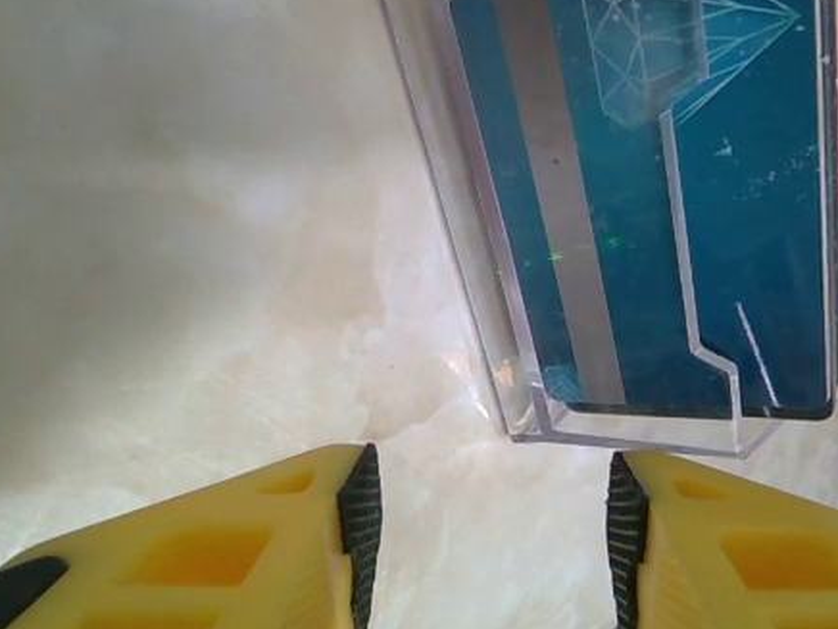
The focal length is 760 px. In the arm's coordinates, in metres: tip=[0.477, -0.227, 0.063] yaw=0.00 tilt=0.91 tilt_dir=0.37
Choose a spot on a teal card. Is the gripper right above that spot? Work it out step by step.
Teal card: pixel (656, 181)
Going straight down, the gripper lands at: (293, 393)
Error right in the picture ≈ 0.045 m
Error up in the picture ≈ 0.033 m
Picture right, in the arm's axes = (cos(yaw), sin(yaw)) = (cos(0.00), sin(0.00)) = (1.000, 0.000)
Picture up, in the arm's axes = (-sin(yaw), cos(yaw)) = (0.000, 1.000)
Move = error right * picture right + error up * picture up = 0.045 * (1.000, 0.000) + 0.033 * (0.000, 1.000) = (0.045, 0.033) m
New position = tip + move = (0.477, -0.227) + (0.045, 0.033) = (0.522, -0.194) m
Distance to move = sqrt(0.045^2 + 0.033^2) = 0.056 m
Lined up (within 0.02 m)? 0.056 >= 0.02, so no
